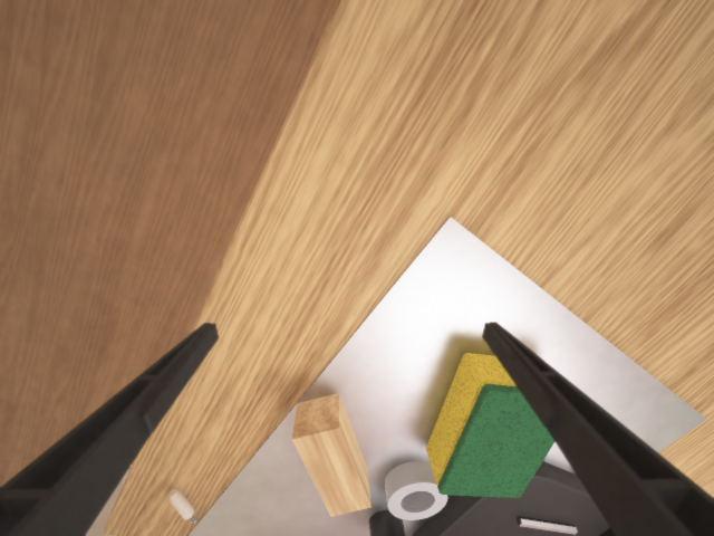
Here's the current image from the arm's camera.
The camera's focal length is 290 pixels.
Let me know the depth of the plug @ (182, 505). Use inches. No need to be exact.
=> 10 in
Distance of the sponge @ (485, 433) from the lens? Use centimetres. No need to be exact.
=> 21 cm
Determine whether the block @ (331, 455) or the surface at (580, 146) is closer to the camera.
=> The surface at (580, 146)
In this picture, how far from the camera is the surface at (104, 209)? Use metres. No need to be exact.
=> 0.75 m
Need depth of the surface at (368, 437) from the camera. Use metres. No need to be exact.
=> 0.26 m
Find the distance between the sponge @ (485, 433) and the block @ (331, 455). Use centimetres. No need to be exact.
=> 11 cm
